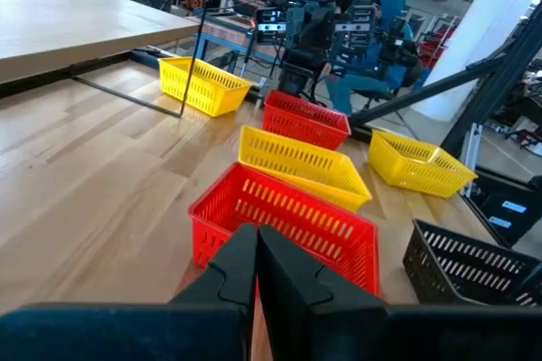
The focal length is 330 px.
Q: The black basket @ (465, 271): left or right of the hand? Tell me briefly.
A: Hmm, right.
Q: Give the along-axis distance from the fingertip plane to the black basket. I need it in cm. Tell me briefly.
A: 21.3 cm ahead.
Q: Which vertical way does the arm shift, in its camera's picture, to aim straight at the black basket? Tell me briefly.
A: Down, in its own frame.
